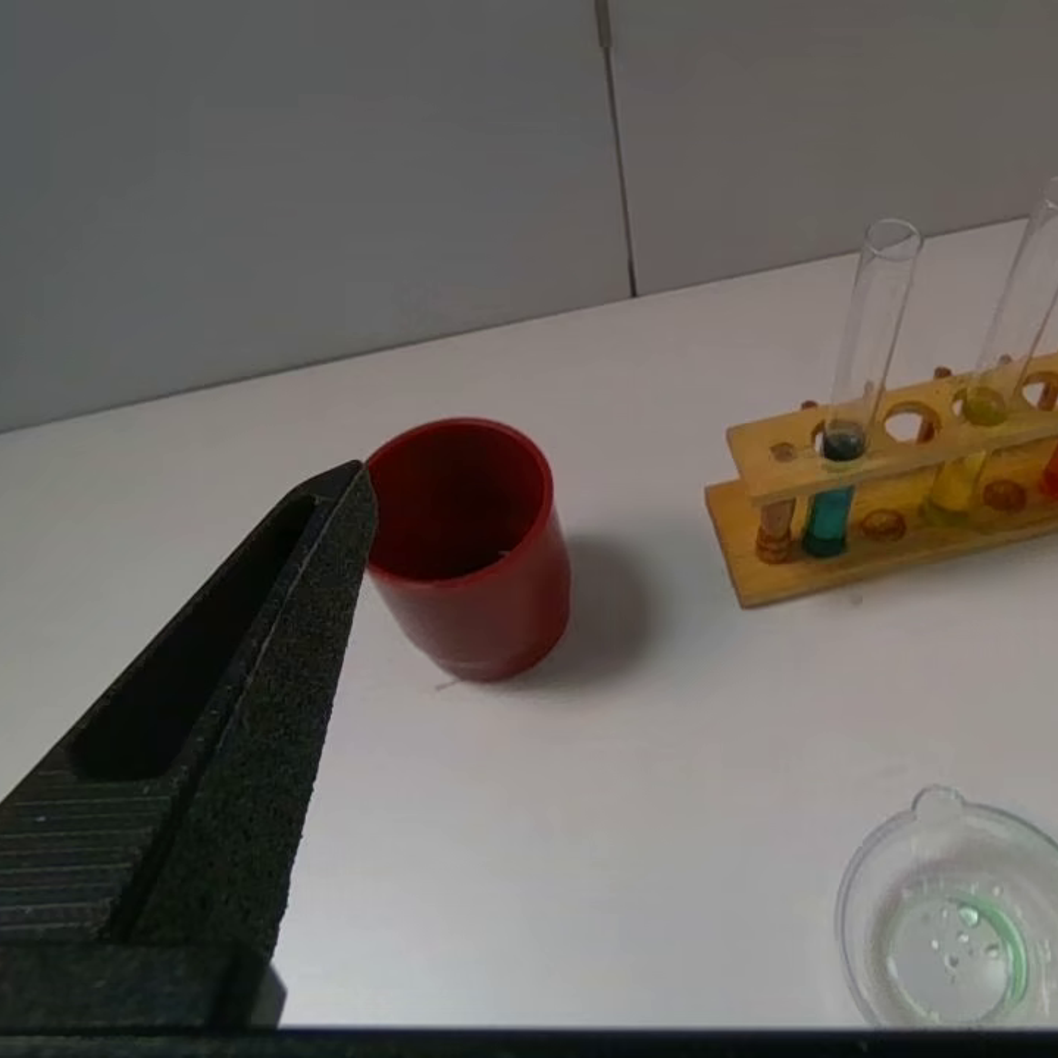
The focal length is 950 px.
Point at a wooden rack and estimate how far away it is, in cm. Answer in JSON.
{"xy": [886, 509], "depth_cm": 45.1}
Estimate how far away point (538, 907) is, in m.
0.363
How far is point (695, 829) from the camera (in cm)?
37.8
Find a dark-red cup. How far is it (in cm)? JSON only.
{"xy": [462, 545], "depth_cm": 43.6}
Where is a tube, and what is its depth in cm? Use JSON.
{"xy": [1057, 222], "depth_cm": 29.8}
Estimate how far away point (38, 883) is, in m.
0.066
